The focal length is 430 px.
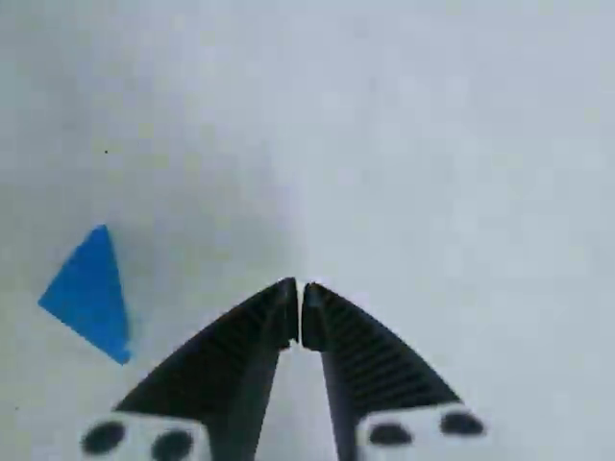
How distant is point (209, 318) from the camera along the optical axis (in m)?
0.142

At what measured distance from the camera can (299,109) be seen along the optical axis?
11.6 centimetres

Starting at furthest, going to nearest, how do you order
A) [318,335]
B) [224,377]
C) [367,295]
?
[367,295], [318,335], [224,377]

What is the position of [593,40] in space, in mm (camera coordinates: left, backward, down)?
(-67, -105, -46)

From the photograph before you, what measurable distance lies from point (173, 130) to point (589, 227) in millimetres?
119

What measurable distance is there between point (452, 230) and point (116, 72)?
10.2 centimetres

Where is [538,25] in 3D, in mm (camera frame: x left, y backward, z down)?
(-53, -104, -49)

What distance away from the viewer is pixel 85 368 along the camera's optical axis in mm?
154

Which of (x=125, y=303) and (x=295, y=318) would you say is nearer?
(x=295, y=318)

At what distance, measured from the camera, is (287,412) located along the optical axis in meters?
0.154

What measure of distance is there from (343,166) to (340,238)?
0.071 feet

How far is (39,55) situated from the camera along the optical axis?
11.6 cm

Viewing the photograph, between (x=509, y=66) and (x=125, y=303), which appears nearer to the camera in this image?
(x=509, y=66)

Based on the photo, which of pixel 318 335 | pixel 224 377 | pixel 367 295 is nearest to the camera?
pixel 224 377

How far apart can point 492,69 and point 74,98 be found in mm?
111

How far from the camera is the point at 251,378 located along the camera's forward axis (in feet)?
0.301

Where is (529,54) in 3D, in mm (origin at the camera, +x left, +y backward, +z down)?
(-52, -107, -43)

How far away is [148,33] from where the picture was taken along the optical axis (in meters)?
0.112

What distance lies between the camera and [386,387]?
8.5 centimetres

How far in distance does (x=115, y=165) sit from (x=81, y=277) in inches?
1.49

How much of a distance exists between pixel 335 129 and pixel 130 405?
0.080 metres

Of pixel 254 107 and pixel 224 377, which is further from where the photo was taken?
pixel 254 107

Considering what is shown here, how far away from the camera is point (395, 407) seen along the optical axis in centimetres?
8.1
